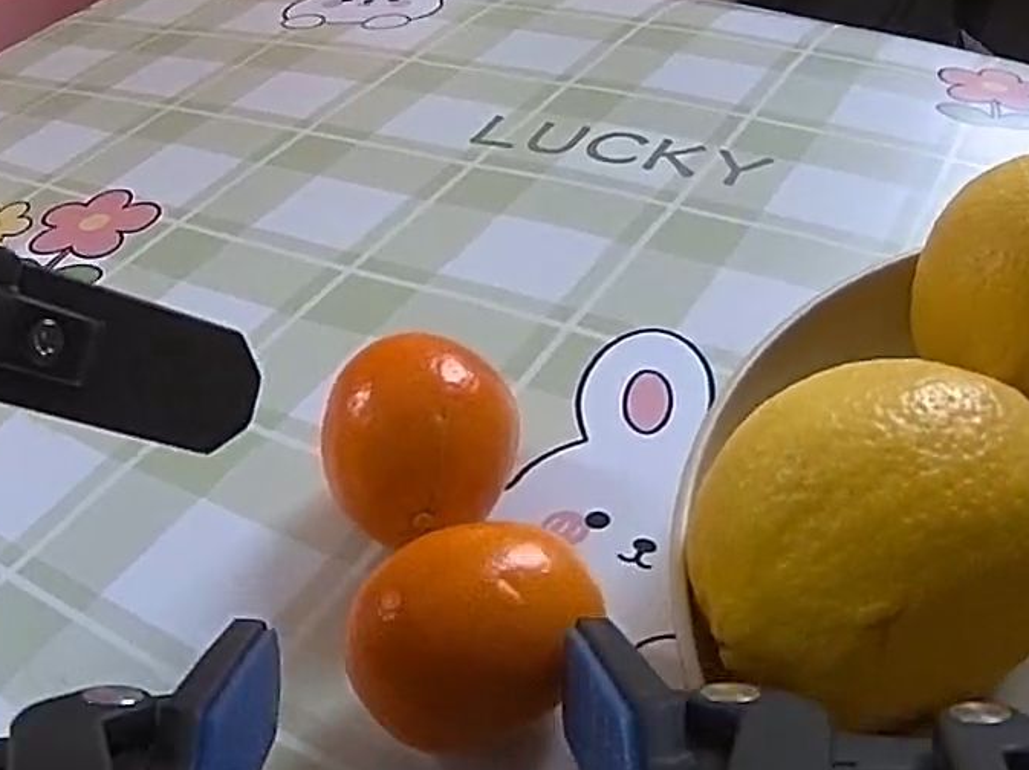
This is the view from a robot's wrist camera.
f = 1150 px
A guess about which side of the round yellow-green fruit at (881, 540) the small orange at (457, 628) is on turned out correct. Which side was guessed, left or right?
Left
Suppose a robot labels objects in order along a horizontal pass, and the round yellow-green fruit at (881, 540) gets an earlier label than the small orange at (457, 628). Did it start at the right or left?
Right
